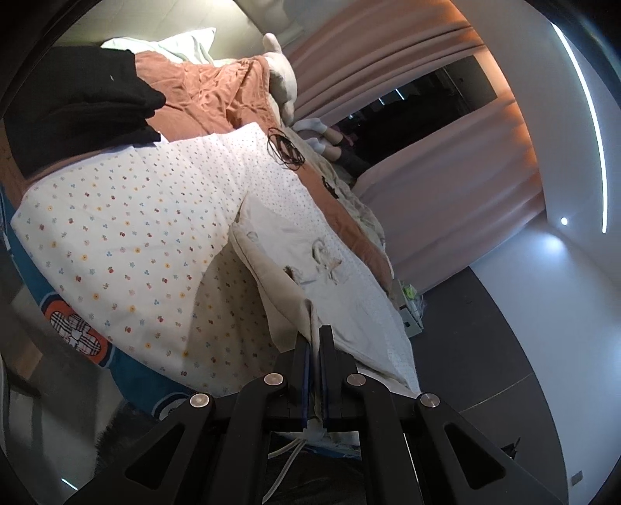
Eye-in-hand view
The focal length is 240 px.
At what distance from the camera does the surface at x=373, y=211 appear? 1.88m.
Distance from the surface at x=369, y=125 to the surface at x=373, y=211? 0.91m.
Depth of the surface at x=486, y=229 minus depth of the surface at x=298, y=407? 1.74m.
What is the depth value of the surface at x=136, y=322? 0.20m.
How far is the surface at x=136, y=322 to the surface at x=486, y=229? 2.49m.
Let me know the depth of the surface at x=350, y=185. 1.76m.
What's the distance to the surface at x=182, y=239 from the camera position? 0.31m.
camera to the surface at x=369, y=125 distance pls 1.94m.
